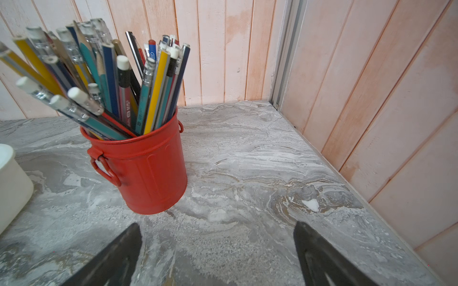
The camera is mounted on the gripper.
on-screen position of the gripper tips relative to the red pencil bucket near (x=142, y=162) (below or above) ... below
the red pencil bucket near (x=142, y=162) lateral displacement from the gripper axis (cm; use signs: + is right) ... -7.9
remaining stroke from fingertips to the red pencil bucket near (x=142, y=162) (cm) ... 7.2
